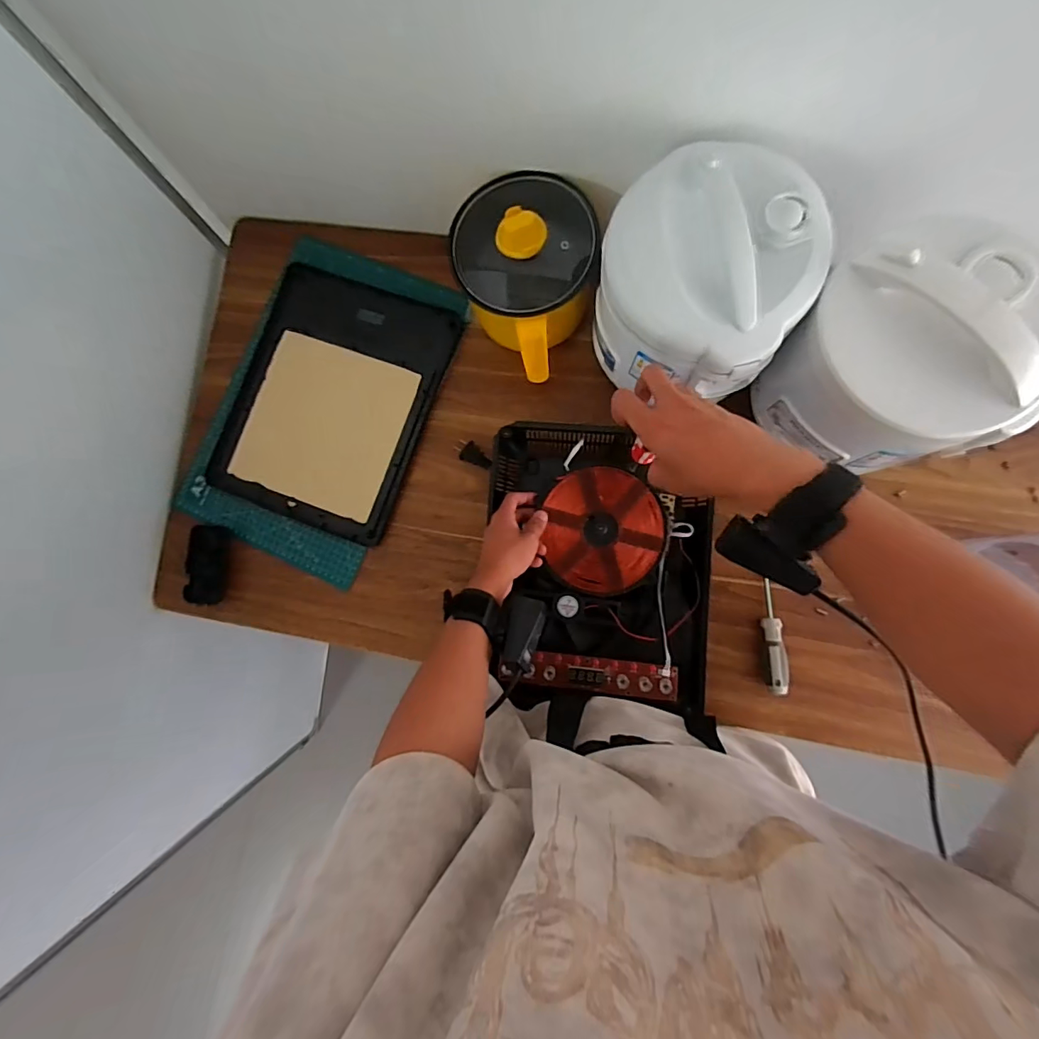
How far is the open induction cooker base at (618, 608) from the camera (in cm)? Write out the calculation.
Opposite edges: (604, 428), (606, 697)
Real size: about 33.7 cm
Size in the image = sqrt((606 - 604)^2 + (697 - 428)^2) = 269 px
Focal length: about 480 px
Distance from the camera = focal length * real size / size in the image = 480 * 33.7 / 269 = 60.1 cm
